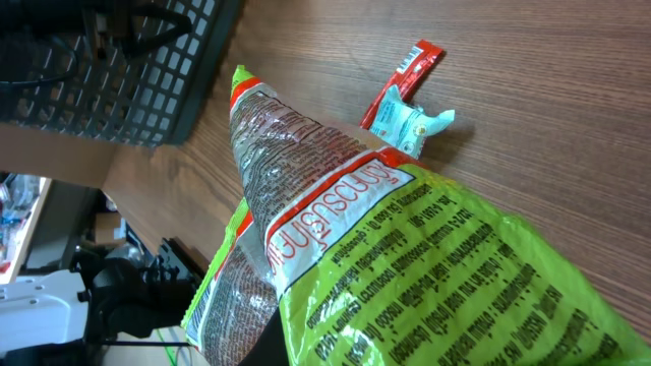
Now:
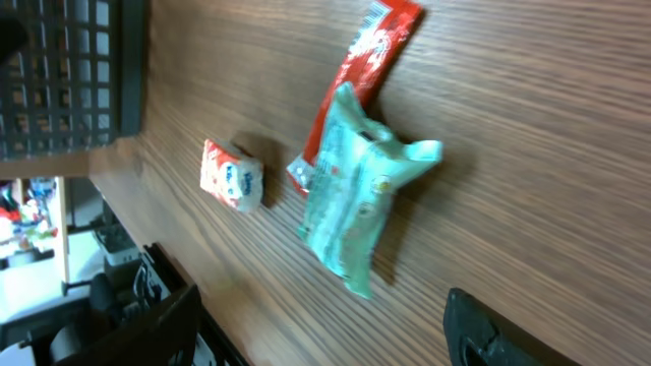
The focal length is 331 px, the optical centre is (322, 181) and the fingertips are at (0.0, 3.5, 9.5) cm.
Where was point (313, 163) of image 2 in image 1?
[369, 130]
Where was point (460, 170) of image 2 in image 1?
[463, 136]
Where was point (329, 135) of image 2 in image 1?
[382, 111]
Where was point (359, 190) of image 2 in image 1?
[404, 136]
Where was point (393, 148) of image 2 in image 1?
[426, 114]
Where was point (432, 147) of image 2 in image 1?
[451, 113]
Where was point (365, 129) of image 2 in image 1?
[408, 105]
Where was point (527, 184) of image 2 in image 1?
[503, 138]
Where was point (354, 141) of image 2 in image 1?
[402, 110]
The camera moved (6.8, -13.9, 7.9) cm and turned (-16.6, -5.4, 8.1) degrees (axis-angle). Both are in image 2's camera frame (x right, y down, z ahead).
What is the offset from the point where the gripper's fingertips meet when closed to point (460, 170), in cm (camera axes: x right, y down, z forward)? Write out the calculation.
Same point in image 1: (463, 136)
Lens distortion: small
Corrected for the turn = (463, 136) rotated by (16.6, 5.4, -8.1) degrees = (502, 1)
Disparity in y = 1 - 170 = -169 px
Pixels from centre = 1 - 181 = -180 px
Depth = (focal length * move down - pixels from centre * move ahead) / disparity = (331 * (-13.9) - (-180) * 7.9) / (-169) = (-4600.9 - (-1422)) / (-169) = -3178.9 / (-169) = 18.8 cm
Right of the camera = (x - centre x) * depth / focal length = (460 - 322) * 18.8 / 331 = 7.8 cm
Down from the camera = (y - centre y) * depth / focal length = (170 - 181) * 18.8 / 331 = -0.6 cm
Offset = (right, down, depth) - fingertips = (7.8, -0.6, 18.8) - (0.0, 3.5, 9.5) = (7.8, -4.1, 9.3) cm
Would the fingertips close on that exact spot? no
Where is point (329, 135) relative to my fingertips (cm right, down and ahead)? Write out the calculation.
Same point in image 1: (382, 111)
Lens distortion: small
Corrected for the turn = (382, 111) rotated by (16.6, 5.4, -8.1) degrees = (405, -14)
Disparity in y = -14 - 135 = -149 px
Pixels from centre = -14 - 181 = -195 px
Depth = (focal length * move down - pixels from centre * move ahead) / disparity = (331 * (-13.9) - (-195) * 7.9) / (-149) = (-4600.9 - (-1540.5)) / (-149) = -3060.4 / (-149) = 20.5 cm
Right of the camera = (x - centre x) * depth / focal length = (329 - 322) * 20.5 / 331 = 0.4 cm
Down from the camera = (y - centre y) * depth / focal length = (135 - 181) * 20.5 / 331 = -2.8 cm
Offset = (right, down, depth) - fingertips = (0.4, -2.8, 20.5) - (0.0, 3.5, 9.5) = (0.4, -6.3, 11.0) cm
Would the fingertips close on that exact spot? no
